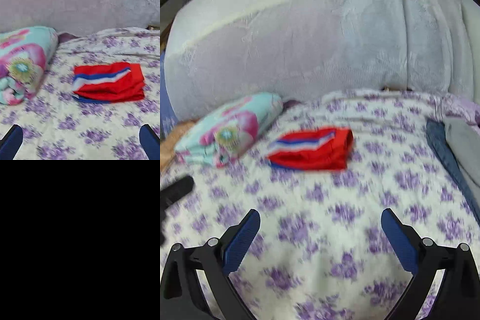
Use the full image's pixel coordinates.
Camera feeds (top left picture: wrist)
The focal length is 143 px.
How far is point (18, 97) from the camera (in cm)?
38.5
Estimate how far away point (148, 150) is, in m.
0.091
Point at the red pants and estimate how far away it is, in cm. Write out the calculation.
Location: (109, 83)
Opposite edges: (72, 85), (144, 80)
Apparent size = sqrt((144 - 72)^2 + (85 - 80)^2) = 72 px
Physical size: about 21.3 cm
Depth = focal length * physical size / apparent size = 143 * 21.3 / 72 = 42.3 cm
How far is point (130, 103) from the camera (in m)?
0.386
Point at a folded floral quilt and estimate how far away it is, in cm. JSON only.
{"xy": [1, 71], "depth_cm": 35.8}
